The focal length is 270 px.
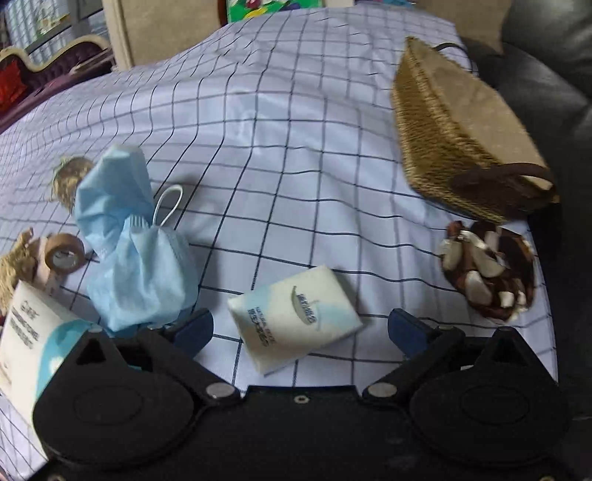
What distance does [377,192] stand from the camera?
27.3 cm

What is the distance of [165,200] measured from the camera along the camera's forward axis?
9.43 inches

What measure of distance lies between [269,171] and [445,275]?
7.73 inches

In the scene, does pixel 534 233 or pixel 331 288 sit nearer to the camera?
pixel 331 288

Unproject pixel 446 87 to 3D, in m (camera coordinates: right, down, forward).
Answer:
(0.197, -0.217, 0.302)

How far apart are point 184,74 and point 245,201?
265 mm

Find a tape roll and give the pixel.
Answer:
(64, 255)

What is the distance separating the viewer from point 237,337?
17.6 cm

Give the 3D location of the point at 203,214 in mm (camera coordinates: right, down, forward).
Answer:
(-89, -26, 233)

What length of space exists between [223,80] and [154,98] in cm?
10.7

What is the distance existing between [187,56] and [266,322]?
1.940 ft

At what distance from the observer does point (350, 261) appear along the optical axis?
0.718 feet

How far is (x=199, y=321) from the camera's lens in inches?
4.18

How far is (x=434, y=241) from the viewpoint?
0.807 feet

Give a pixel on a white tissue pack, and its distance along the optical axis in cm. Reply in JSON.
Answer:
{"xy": [296, 318], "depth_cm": 16.1}

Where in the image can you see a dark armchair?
(555, 111)

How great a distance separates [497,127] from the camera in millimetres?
292

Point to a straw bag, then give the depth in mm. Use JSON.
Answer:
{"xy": [458, 130], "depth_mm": 171}

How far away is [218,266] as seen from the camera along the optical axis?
0.20 m

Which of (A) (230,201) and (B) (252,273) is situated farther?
(A) (230,201)

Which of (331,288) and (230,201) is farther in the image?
(230,201)
